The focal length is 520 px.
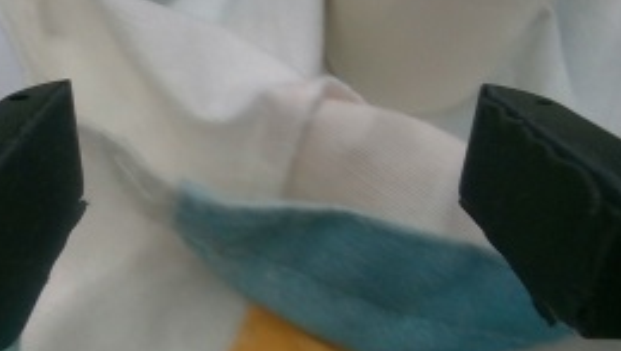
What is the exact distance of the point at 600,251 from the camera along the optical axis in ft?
0.245

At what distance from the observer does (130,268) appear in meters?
0.163

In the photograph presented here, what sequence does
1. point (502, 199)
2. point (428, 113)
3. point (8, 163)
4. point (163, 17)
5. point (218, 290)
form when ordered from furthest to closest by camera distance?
point (428, 113) → point (218, 290) → point (163, 17) → point (502, 199) → point (8, 163)

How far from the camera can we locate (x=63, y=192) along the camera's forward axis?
0.299ft

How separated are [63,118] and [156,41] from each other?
0.039 m

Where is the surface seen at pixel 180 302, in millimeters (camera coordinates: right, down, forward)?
(-42, 40, 162)

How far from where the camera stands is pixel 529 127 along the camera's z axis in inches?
3.44

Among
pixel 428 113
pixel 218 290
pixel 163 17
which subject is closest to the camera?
pixel 163 17

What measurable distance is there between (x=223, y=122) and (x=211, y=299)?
6.8 centimetres

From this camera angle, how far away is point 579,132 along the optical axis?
86mm

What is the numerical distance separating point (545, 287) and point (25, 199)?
83 mm

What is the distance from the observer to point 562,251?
0.081m

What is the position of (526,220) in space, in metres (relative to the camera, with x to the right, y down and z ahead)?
(0.034, 0.007, 0.088)

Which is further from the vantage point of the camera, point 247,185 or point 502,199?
point 247,185

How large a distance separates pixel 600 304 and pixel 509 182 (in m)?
0.023

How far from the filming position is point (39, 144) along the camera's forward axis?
0.082 metres

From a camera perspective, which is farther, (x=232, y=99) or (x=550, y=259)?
(x=232, y=99)

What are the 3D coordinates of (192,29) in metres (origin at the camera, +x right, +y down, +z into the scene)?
(-0.029, -0.035, 0.121)

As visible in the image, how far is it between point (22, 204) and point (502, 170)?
8.0 centimetres

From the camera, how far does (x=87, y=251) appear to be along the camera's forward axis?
0.162 metres

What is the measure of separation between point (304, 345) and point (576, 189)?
9.7 cm

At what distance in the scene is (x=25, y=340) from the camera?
149mm

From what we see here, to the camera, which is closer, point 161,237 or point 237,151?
point 237,151
